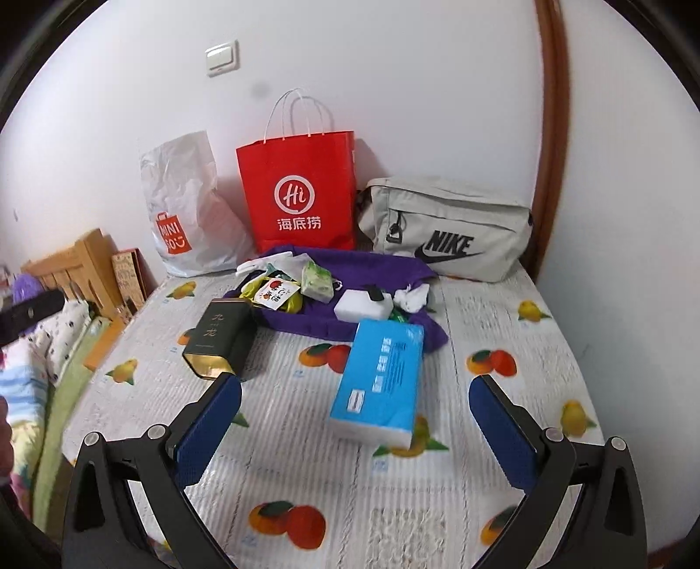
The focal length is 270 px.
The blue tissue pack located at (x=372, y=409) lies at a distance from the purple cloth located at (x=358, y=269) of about 0.34 m.
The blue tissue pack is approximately 0.09 m in width.
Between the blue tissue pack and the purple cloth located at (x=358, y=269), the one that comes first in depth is the blue tissue pack.
